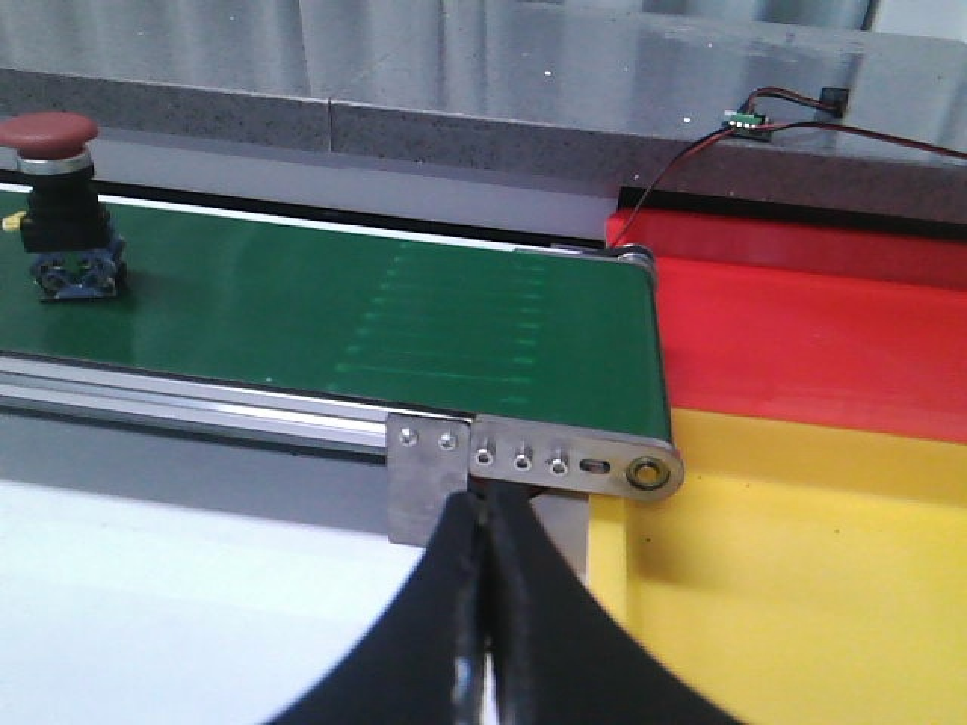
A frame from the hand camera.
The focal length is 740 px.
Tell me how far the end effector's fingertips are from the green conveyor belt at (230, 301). 265 mm.
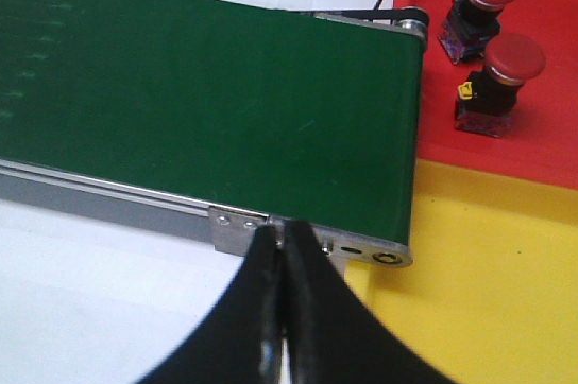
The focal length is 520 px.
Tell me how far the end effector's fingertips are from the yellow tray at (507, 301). 271 mm.
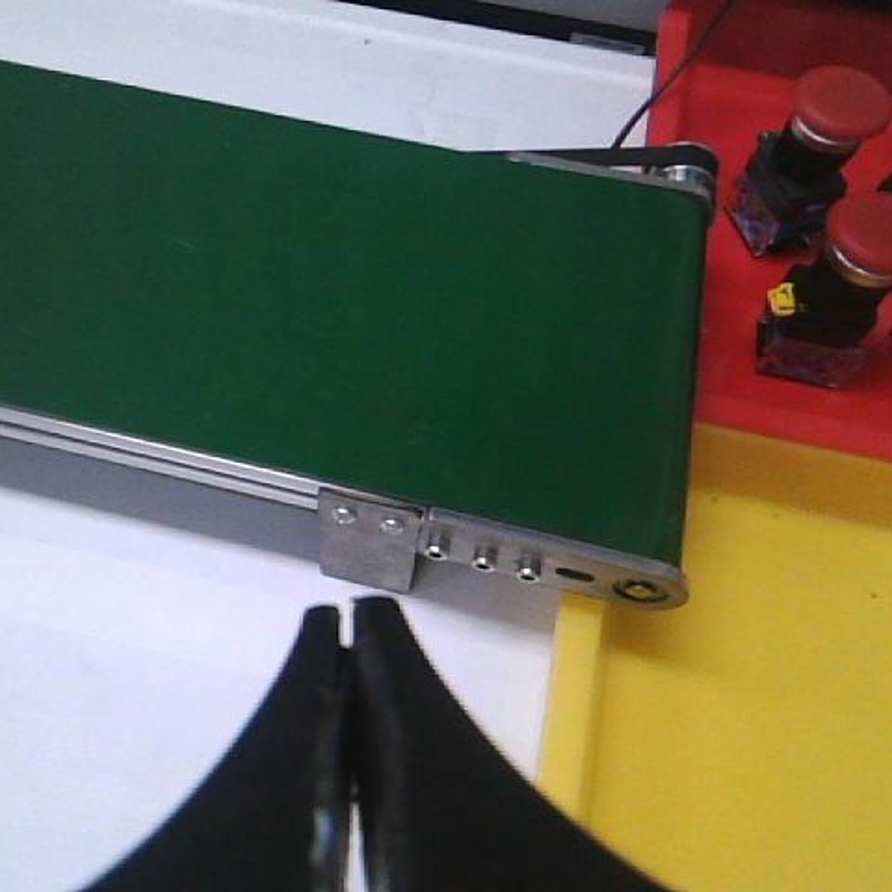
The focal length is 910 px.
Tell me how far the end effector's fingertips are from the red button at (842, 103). 345 mm.
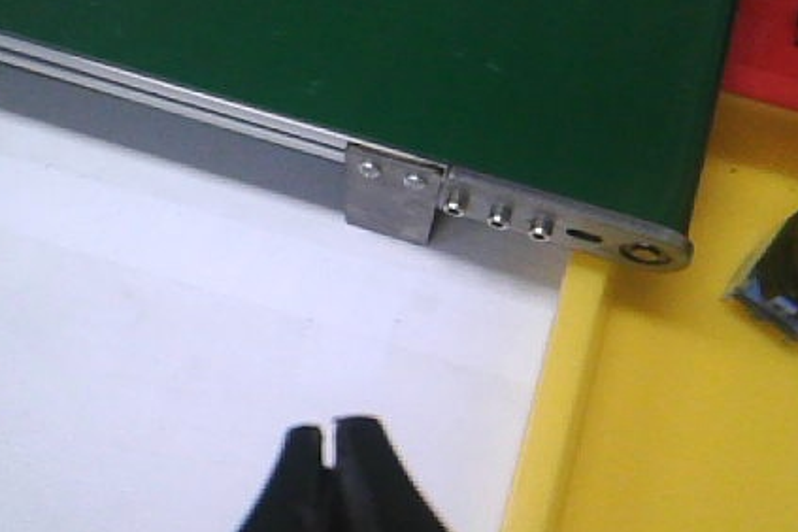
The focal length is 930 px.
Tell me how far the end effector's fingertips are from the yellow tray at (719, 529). 255 mm.
